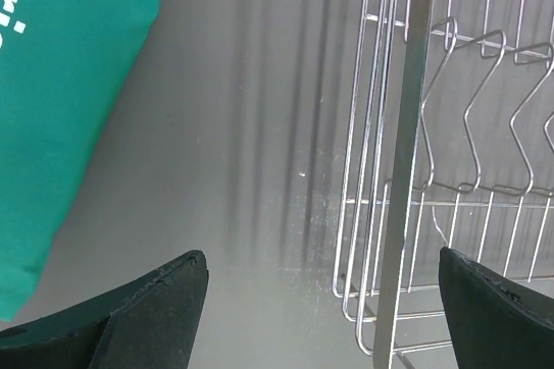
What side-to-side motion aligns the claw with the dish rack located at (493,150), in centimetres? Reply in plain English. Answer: Should be 13.5 cm right.
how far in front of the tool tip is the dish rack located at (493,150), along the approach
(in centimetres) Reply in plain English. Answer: Something like 15.6 cm.
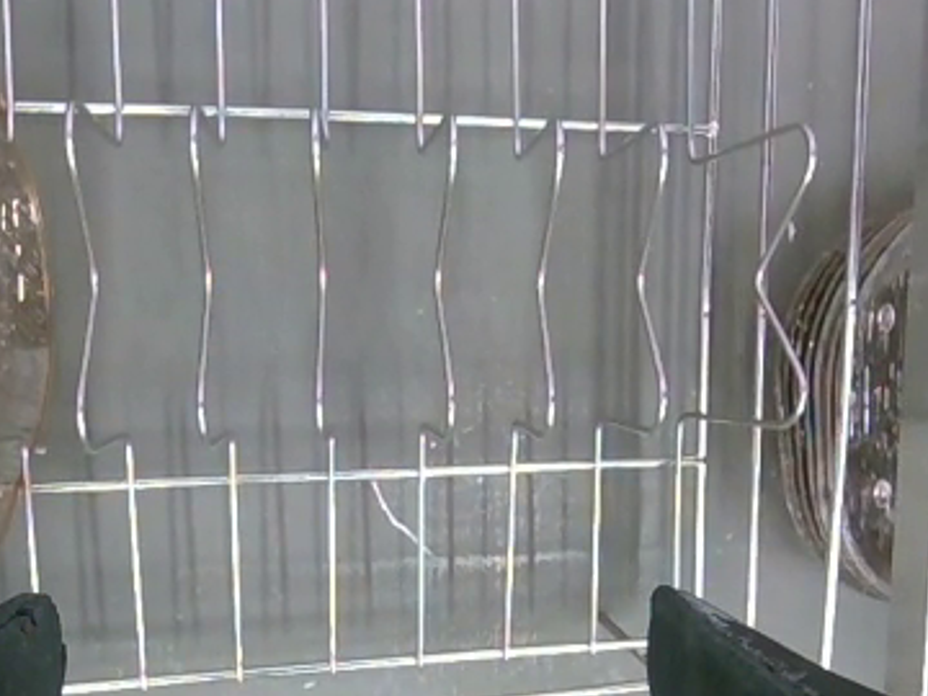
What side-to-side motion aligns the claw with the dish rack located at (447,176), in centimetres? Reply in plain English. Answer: Should be 3.1 cm right.
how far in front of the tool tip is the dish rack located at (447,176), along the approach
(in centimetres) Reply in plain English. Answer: Something like 21.3 cm.
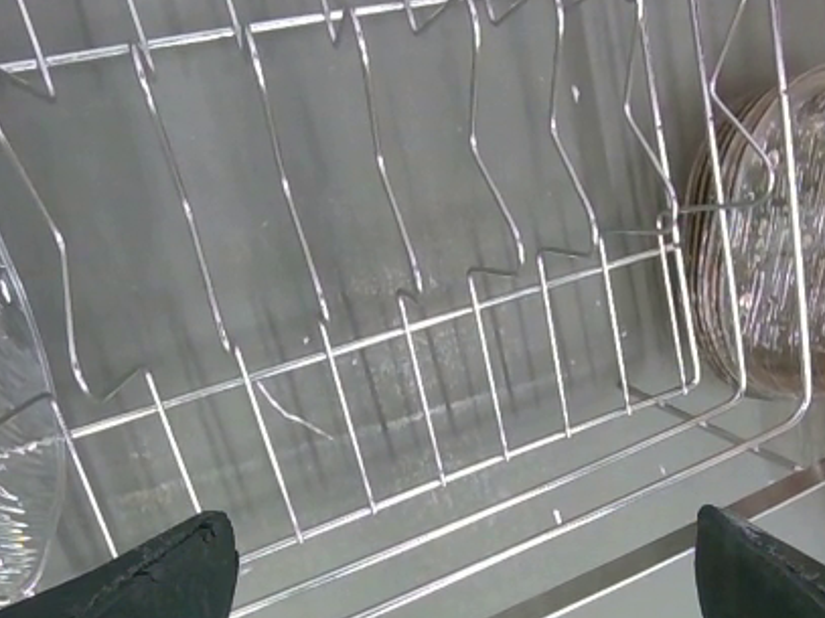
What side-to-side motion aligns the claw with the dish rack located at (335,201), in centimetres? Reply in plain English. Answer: Should be 4.8 cm left.
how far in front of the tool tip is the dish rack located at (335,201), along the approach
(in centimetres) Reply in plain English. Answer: Something like 17.6 cm.
